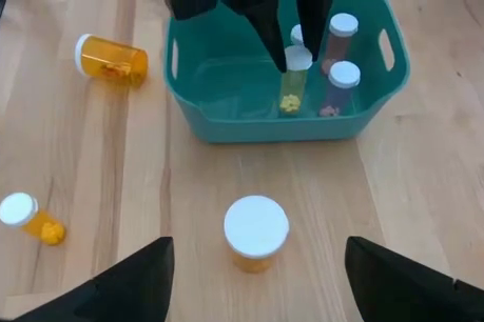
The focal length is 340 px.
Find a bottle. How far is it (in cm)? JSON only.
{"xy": [19, 214], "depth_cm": 25.4}
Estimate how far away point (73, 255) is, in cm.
30.1
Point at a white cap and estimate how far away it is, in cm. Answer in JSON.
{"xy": [256, 220], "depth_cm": 23.8}
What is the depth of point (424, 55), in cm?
38.8
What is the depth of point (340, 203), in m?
0.311
